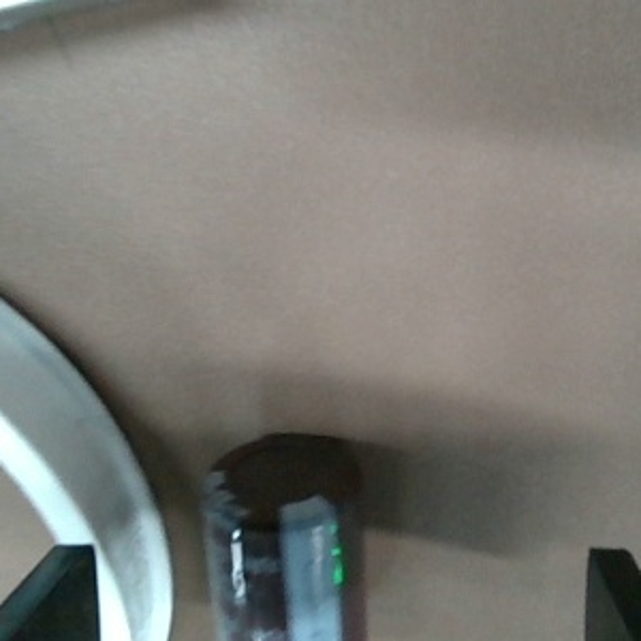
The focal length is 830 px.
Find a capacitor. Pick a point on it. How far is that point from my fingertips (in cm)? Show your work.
Where the fingertips would meet: pixel (341, 593), depth: about 16.4 cm
Capacitor: pixel (285, 494), depth: about 14.8 cm
Forward = object depth - fingertip depth = 14.8 - 16.4 = -1.6 cm
Right of the fingertips: about -0.9 cm
Down from the fingertips: about -2.4 cm
Total distance = sqrt(forward^2 + right^2 + down^2) = sqrt((-1.6)^2 + (-0.9)^2 + (-2.4)^2) = 3.0 cm
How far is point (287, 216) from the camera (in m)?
0.152
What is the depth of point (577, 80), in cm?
13.7
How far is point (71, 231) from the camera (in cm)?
15.8
